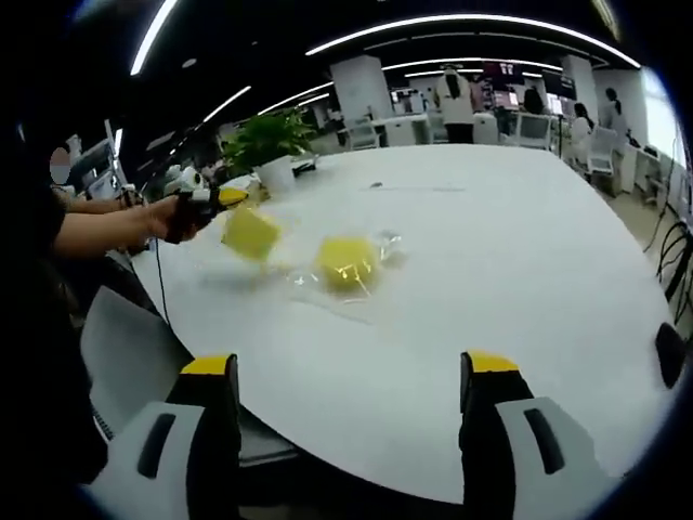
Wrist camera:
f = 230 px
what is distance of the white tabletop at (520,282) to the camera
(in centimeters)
It's about 23.4cm away.
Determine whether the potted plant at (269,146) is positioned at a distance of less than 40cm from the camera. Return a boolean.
False
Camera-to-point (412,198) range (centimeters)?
The camera is 50.3cm from point (412,198).
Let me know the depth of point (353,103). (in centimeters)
Roughly 443.9cm from the viewpoint.
